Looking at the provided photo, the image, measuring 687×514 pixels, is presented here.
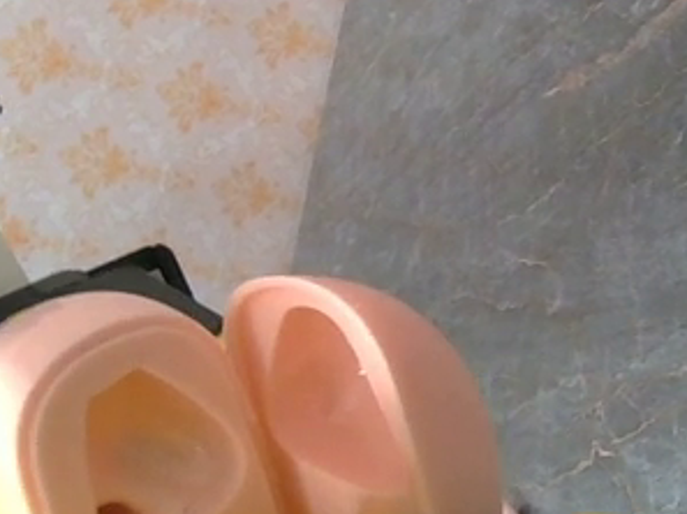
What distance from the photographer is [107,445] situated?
87 millimetres

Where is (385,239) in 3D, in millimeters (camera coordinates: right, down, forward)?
(28, -11, 573)

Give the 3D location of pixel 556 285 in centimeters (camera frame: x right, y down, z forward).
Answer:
(9.1, 1.2, 37.7)

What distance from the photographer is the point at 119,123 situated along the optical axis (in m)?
0.777

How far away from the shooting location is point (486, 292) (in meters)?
0.435

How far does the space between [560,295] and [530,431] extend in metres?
0.059

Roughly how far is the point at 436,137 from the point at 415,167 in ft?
0.089

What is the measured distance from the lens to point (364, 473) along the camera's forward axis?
0.282 feet

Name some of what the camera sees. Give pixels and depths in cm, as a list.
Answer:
- lid (359, 387): 8.7 cm

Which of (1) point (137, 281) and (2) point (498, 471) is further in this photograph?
(1) point (137, 281)

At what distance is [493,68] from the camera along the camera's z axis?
0.468 m

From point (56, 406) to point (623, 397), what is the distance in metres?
0.276

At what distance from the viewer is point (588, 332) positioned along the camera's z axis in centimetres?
34.9

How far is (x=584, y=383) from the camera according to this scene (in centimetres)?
34.7

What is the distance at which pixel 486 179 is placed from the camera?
455mm

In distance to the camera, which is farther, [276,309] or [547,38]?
[547,38]

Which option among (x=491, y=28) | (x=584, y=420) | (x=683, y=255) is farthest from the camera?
(x=491, y=28)

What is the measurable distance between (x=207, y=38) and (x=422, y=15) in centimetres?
27.1
